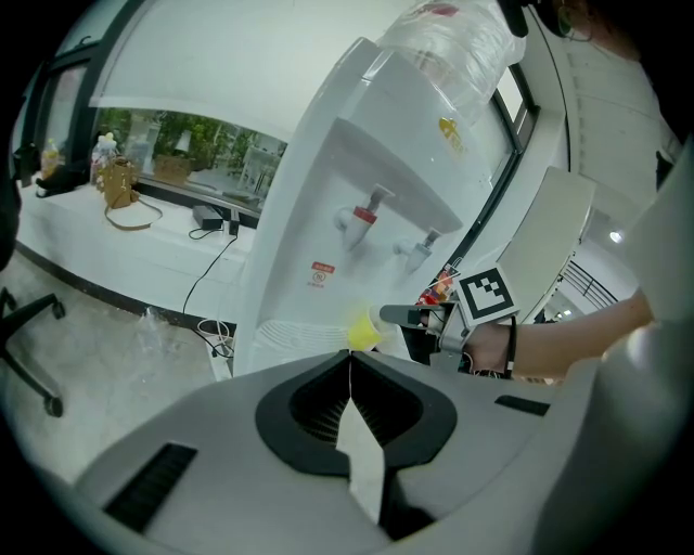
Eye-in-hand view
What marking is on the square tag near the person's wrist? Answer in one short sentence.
It has a black and white blocky square marker pattern.
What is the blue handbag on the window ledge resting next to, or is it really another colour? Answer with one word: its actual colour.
Brown
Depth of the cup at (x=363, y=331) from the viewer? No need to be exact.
29 centimetres
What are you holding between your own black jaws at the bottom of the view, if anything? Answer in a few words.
Nothing clearly visible
